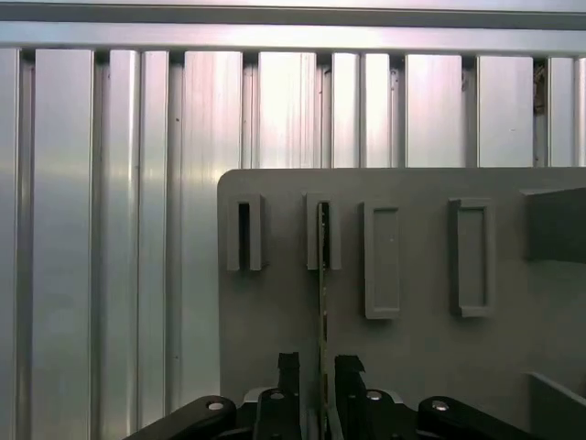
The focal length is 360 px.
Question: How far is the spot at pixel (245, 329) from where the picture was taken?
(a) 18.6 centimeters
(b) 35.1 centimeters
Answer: a

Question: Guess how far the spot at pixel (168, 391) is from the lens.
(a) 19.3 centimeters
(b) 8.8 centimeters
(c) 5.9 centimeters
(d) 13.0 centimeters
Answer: a

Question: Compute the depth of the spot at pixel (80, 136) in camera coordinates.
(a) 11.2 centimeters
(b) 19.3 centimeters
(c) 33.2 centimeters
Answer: b

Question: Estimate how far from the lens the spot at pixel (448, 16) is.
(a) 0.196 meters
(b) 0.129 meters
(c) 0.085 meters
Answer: a

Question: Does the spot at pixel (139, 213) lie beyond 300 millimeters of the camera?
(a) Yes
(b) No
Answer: b

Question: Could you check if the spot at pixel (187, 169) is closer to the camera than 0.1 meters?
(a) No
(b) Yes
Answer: a

